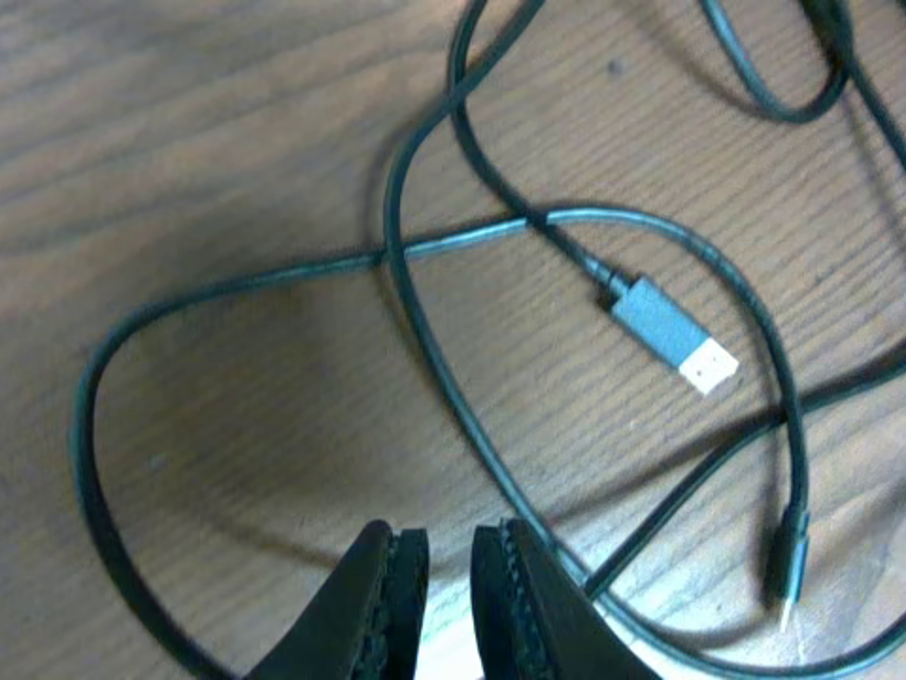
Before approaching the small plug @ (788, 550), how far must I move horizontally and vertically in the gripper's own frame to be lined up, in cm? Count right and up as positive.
+9.8, -5.8
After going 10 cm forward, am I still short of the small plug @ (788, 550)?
No.
